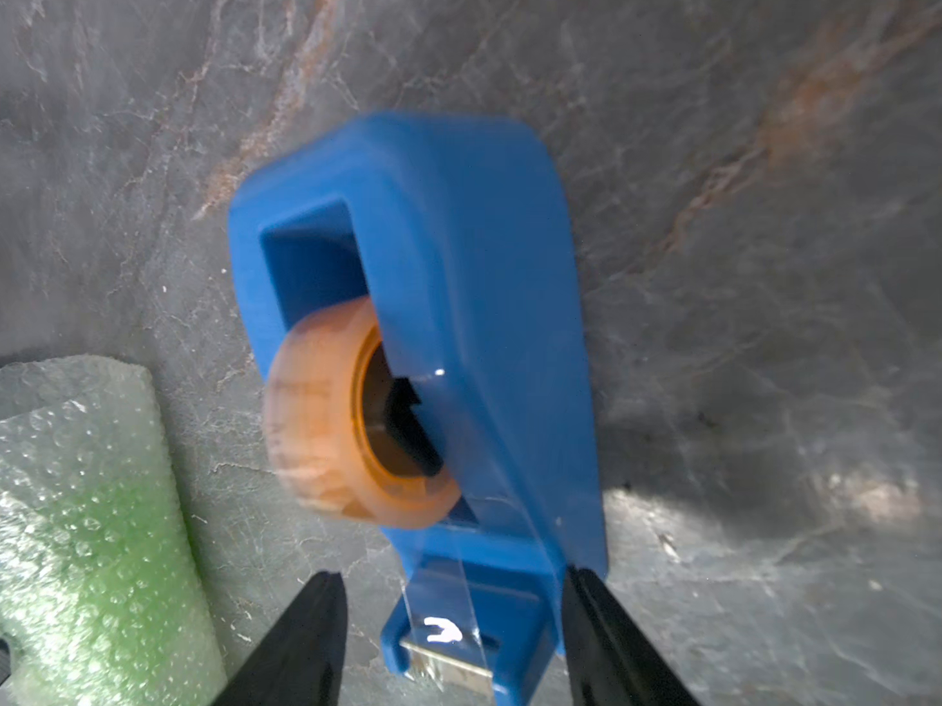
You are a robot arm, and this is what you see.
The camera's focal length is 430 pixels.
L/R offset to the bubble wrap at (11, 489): left: 0.186 metres
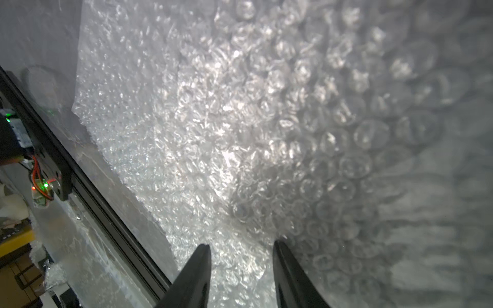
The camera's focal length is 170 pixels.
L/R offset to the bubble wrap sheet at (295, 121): right: 0.022 metres
